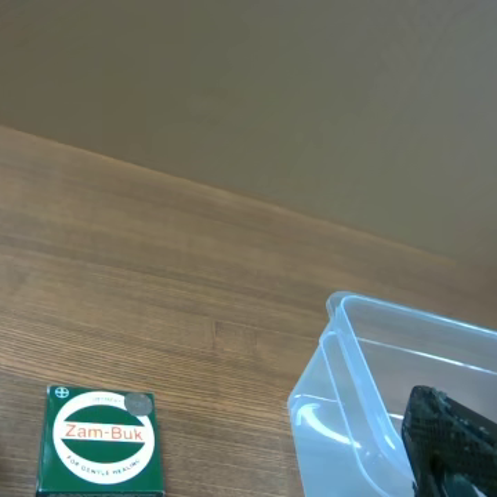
If we cropped this photo down to only its right half, would the green Zam-Buk box at (100, 443) still be in it?
no

If a hand at the photo's centre retreats from the green Zam-Buk box at (100, 443), does it go left or right?
right

